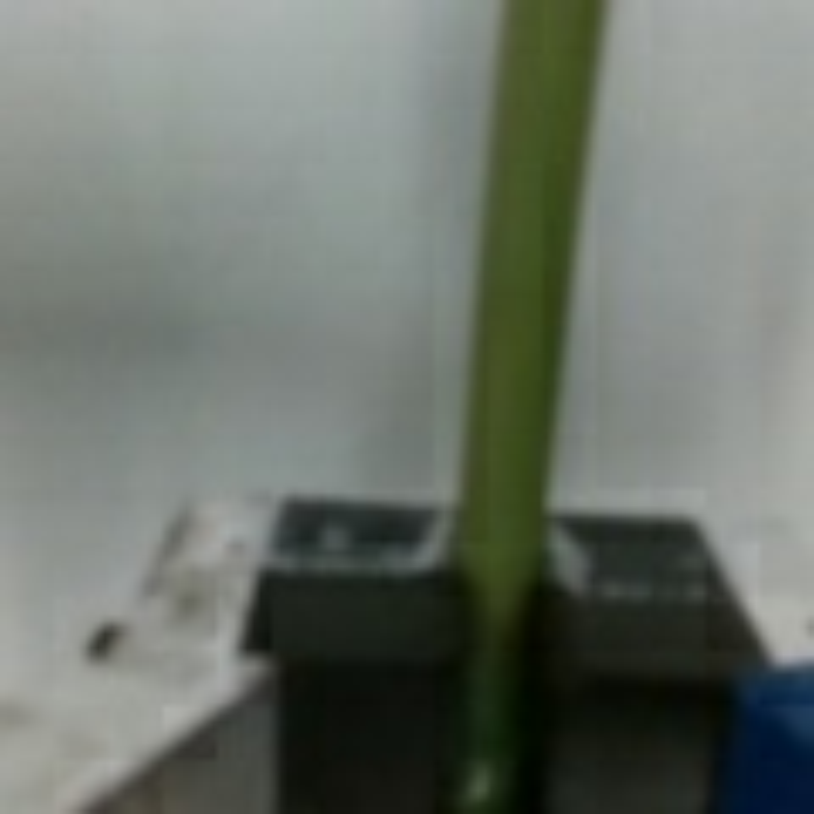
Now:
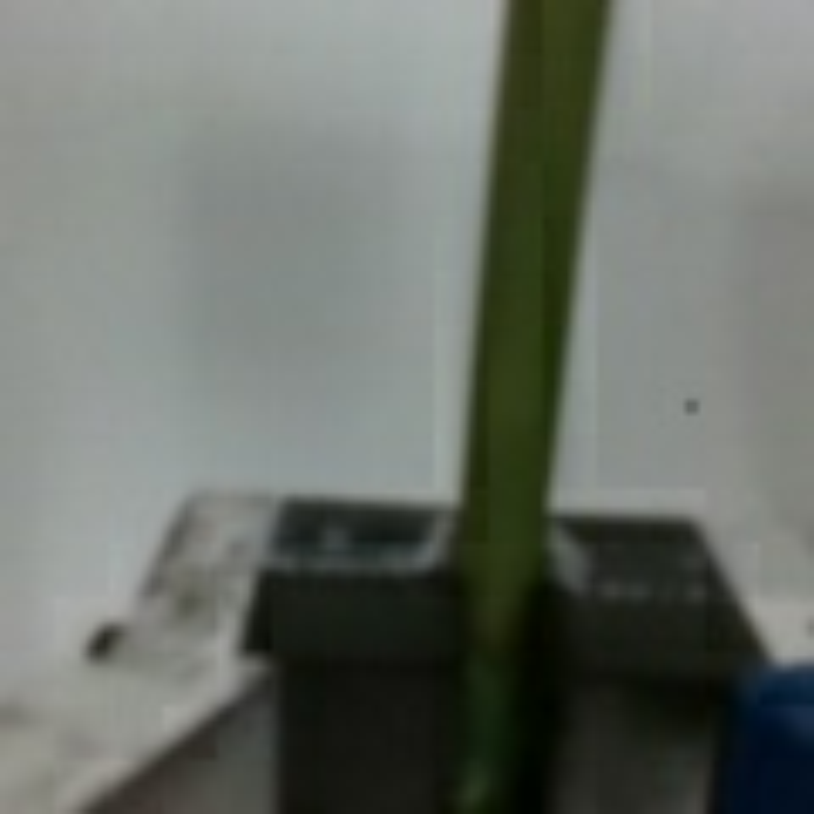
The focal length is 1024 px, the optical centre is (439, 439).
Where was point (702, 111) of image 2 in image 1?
out of view
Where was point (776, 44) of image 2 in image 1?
out of view
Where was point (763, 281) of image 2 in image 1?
out of view
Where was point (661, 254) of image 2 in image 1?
out of view
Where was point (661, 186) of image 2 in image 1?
out of view
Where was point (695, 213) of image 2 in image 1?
out of view
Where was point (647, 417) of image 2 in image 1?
out of view
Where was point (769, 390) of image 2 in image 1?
out of view
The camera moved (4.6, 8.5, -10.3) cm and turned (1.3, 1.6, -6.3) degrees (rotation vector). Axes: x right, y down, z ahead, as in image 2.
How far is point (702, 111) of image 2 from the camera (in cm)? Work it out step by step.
In image 1: out of view, so can't triangulate
Depth by eye ≈ 25.8 cm
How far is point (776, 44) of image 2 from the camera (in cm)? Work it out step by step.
In image 1: out of view, so can't triangulate
Depth by eye ≈ 25.4 cm
